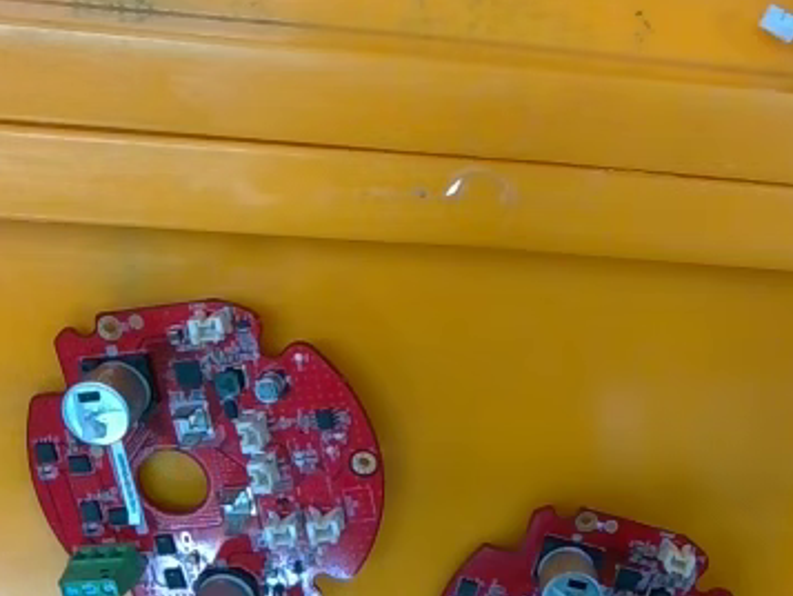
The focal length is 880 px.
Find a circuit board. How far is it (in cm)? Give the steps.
Location: (289, 470)
Edge pixels: (29, 465), (380, 465)
Span in pixels = 380 - 29 = 351 px
Actual span: about 9.1 cm
Distance from the camera = focal length * actual span / span in pixels = 880 * 9.1 / 351 = 22.8 cm
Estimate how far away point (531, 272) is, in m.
0.22
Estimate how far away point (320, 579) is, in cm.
24.8
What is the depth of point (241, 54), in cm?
13.8
